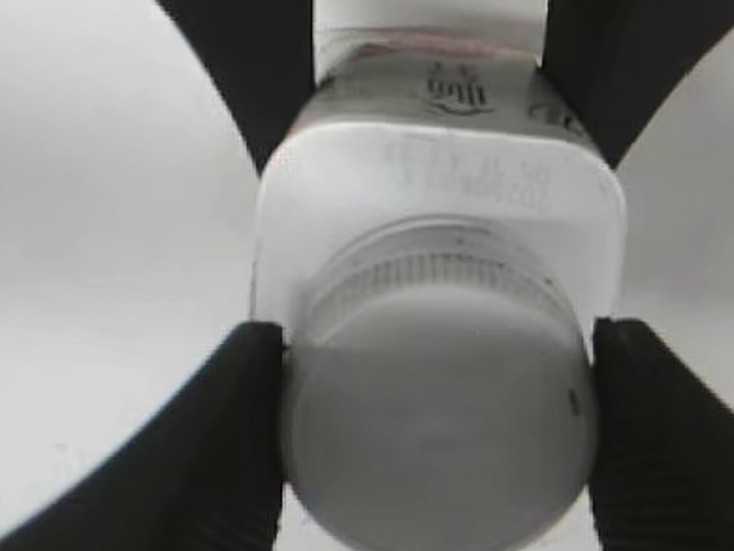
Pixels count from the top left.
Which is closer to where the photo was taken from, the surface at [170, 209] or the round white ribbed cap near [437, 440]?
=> The round white ribbed cap near [437, 440].
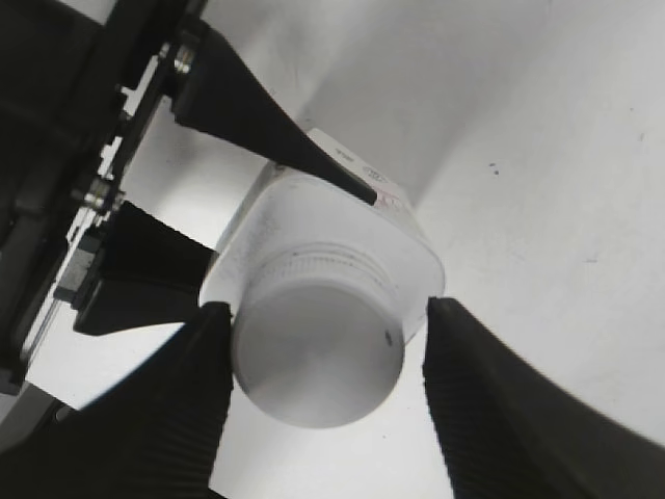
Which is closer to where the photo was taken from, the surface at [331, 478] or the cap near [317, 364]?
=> The cap near [317, 364].
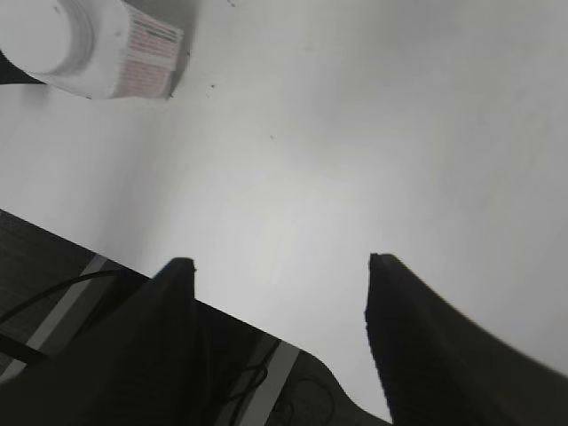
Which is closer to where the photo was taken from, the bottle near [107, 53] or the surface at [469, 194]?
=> The bottle near [107, 53].
